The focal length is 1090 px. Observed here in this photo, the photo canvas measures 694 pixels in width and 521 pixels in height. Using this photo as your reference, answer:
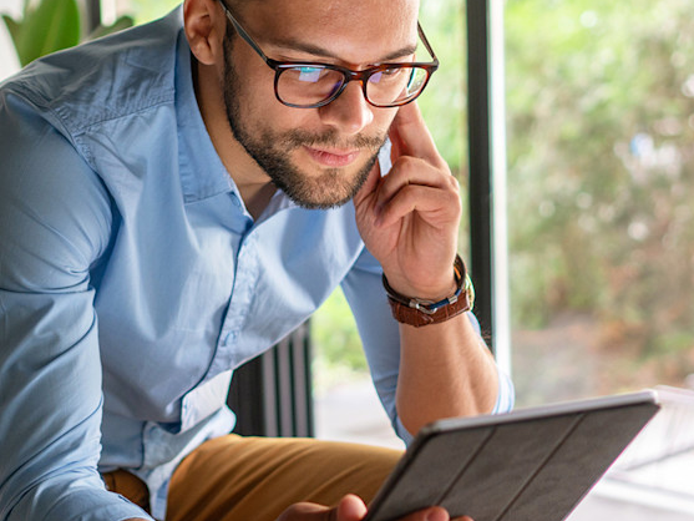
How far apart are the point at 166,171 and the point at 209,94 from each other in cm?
12

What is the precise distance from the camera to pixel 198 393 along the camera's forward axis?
5.11 ft

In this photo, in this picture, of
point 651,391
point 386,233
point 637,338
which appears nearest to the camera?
point 651,391

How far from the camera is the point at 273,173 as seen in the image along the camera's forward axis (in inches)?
53.1

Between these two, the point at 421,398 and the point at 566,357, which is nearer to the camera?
the point at 421,398

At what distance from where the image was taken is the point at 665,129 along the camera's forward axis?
12.8ft

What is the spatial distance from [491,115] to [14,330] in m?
1.36

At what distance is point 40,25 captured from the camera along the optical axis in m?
2.46

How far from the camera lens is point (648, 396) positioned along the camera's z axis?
3.17ft

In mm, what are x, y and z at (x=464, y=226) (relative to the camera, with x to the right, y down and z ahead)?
(276, -81, 2557)

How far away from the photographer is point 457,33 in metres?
2.94

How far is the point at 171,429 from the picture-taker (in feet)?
5.11

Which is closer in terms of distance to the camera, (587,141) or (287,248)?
(287,248)

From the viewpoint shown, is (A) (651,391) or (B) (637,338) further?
(B) (637,338)

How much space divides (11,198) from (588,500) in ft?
7.17

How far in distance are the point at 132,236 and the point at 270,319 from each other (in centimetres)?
29

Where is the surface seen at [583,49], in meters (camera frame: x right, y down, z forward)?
(0.90, -0.81, 4.09)

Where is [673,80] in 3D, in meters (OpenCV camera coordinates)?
(1.18, -0.65, 3.85)

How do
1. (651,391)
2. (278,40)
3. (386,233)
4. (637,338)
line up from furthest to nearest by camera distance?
(637,338)
(386,233)
(278,40)
(651,391)

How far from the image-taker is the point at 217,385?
163 centimetres

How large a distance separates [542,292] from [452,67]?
1.38 meters

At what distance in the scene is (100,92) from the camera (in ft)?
4.25

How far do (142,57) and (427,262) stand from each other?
17.6 inches
